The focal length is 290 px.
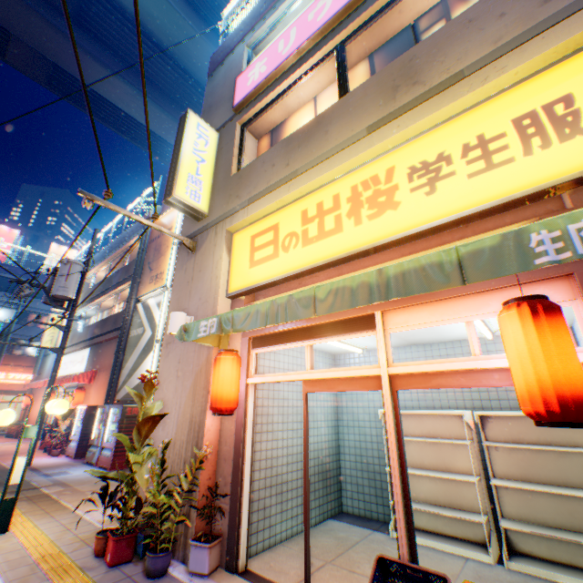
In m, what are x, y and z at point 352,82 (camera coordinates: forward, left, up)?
(5.68, -1.20, 4.07)

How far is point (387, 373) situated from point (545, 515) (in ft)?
11.6

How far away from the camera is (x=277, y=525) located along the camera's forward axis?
4.75 meters

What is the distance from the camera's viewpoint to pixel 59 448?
12.8 m

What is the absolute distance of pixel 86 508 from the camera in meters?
6.18

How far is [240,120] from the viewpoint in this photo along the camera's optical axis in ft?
22.8

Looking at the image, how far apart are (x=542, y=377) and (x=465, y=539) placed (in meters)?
4.25

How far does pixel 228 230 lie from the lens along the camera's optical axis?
5.95 meters

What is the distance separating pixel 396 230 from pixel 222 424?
3.96m

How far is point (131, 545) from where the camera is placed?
13.6 ft

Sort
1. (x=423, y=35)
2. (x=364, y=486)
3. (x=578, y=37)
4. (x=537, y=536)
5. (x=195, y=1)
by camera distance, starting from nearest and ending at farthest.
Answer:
1. (x=578, y=37)
2. (x=537, y=536)
3. (x=423, y=35)
4. (x=364, y=486)
5. (x=195, y=1)

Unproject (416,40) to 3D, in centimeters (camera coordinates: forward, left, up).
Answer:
(493, -212, 425)

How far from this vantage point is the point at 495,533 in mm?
4516

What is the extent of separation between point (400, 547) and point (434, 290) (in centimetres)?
248

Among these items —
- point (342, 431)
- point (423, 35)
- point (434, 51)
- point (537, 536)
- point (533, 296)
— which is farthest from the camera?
point (342, 431)

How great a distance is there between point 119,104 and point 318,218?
1065 inches

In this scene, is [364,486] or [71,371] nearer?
[364,486]

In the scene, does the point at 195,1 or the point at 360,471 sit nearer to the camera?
the point at 360,471

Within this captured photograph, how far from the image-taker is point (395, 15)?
16.6 feet

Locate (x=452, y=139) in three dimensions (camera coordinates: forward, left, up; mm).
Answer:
(3449, -1902, 1795)

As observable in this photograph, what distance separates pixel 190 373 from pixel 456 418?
4.82 m

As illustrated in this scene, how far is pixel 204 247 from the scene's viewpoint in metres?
6.28

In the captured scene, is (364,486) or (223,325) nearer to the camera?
(223,325)
